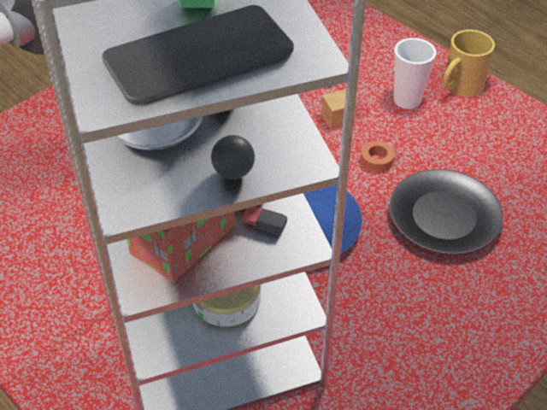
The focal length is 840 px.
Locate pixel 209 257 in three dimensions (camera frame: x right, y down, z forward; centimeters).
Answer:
(-7.0, 5.8, 91.9)

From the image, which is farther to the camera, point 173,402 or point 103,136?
point 173,402

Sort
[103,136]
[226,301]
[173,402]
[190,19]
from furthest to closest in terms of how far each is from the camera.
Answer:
[173,402] → [226,301] → [190,19] → [103,136]

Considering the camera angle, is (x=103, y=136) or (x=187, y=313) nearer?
(x=103, y=136)

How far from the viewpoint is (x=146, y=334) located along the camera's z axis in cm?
100.6

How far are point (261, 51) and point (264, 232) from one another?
269 mm

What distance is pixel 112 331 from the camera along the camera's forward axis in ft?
3.854

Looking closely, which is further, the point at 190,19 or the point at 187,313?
the point at 187,313

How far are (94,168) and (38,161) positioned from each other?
61.0cm

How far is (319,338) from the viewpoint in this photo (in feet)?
3.834

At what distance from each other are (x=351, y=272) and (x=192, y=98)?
605 millimetres

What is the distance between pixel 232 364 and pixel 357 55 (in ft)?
1.823

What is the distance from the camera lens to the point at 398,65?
1.424 m

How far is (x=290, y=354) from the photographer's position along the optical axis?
44.81 inches

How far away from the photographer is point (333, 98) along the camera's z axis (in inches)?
56.69

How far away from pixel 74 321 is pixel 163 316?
22.1 cm

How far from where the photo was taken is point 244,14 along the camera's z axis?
0.766 meters

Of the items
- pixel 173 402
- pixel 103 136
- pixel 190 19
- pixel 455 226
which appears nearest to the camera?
pixel 103 136

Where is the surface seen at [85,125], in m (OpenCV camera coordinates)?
(-0.152, -0.065, 0.679)

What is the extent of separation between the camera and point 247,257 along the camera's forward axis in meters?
0.919

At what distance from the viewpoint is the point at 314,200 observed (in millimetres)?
1336

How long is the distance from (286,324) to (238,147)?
12.03 inches

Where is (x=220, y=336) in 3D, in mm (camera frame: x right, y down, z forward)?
(-63, 157, 1005)
